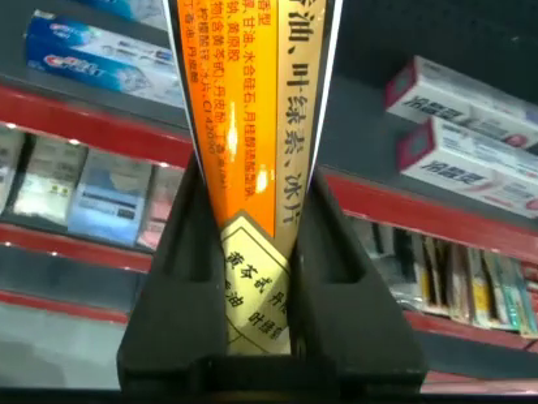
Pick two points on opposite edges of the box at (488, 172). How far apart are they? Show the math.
Physical size: about 7.0 cm
Edges: (479, 200), (500, 142)
Size in the image = sqrt((500 - 479)^2 + (200 - 142)^2) = 62 px
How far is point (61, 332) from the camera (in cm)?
108.8
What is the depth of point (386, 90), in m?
0.531
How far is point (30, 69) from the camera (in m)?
0.393
